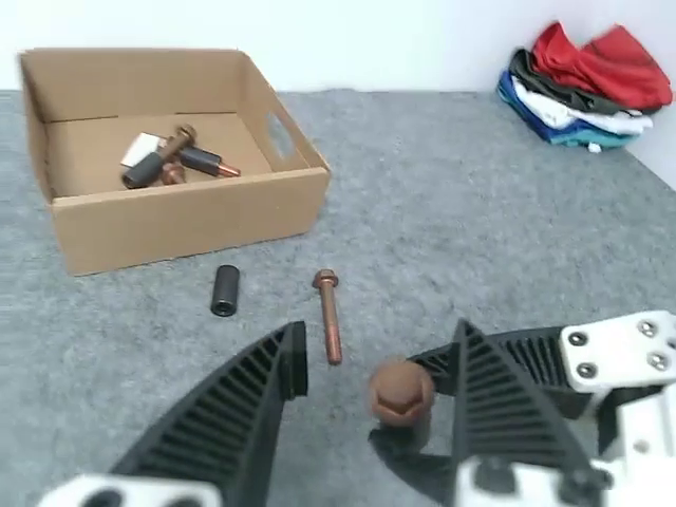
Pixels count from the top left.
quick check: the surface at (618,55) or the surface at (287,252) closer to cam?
surface at (287,252)
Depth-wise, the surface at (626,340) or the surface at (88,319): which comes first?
surface at (626,340)
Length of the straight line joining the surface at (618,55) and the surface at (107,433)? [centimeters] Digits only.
74.0
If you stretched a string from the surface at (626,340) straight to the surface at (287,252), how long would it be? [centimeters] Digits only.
28.0
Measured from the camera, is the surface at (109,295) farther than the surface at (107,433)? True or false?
True.
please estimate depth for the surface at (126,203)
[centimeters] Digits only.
29.7
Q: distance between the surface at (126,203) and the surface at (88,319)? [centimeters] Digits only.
7.9
